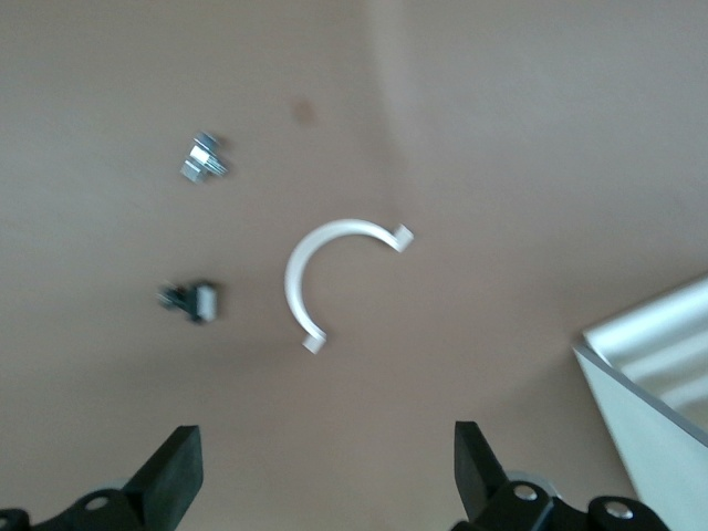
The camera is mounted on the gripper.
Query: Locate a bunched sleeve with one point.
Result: I can't see the bunched sleeve here.
